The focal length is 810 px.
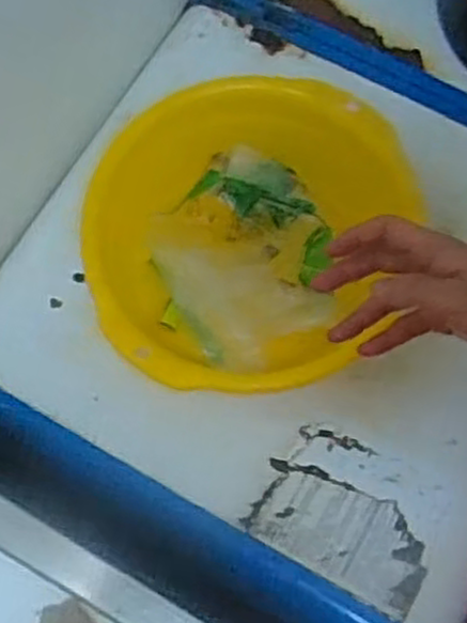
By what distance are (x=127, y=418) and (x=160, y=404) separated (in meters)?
0.03

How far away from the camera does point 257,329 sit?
736 millimetres

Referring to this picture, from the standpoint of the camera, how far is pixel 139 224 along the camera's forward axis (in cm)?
75.6

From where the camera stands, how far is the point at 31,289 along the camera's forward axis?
0.79 metres

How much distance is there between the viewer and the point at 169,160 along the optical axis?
766 millimetres

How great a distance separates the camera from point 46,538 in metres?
0.47

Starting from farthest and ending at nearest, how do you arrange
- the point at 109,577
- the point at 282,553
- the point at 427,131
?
the point at 427,131 → the point at 282,553 → the point at 109,577

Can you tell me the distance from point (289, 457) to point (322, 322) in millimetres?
126

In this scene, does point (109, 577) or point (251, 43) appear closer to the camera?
point (109, 577)

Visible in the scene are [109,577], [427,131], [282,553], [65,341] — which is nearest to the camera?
[109,577]

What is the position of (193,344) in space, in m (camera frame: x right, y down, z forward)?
(-0.036, 0.031, 0.744)

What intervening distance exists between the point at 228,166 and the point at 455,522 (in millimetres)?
384

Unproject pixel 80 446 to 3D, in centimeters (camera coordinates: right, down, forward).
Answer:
(-14.0, 12.3, 73.3)

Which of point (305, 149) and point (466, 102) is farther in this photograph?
point (466, 102)

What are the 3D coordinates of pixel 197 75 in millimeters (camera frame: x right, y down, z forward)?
(-40, -257, 907)

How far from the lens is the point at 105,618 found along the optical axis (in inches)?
18.05

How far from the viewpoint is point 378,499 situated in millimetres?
714

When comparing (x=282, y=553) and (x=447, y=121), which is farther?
(x=447, y=121)

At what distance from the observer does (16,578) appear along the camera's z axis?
1.539 ft

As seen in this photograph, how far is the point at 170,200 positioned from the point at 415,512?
1.195ft

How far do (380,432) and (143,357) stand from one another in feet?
0.76

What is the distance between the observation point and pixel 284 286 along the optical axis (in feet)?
2.42

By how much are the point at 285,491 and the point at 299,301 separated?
170 millimetres
